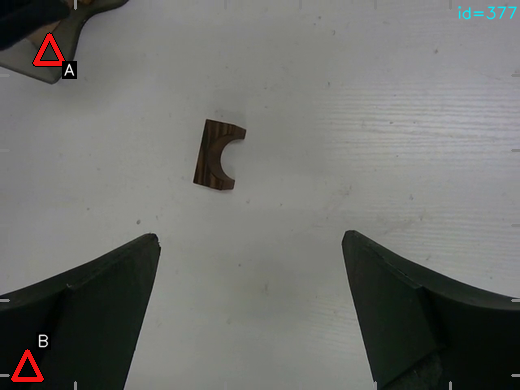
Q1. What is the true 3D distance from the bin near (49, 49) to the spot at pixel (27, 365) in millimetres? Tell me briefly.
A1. About 416 millimetres.

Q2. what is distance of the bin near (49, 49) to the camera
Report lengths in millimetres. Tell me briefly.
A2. Close to 369 millimetres.

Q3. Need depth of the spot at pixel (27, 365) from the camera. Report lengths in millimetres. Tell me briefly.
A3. Somewhere near 67 millimetres.

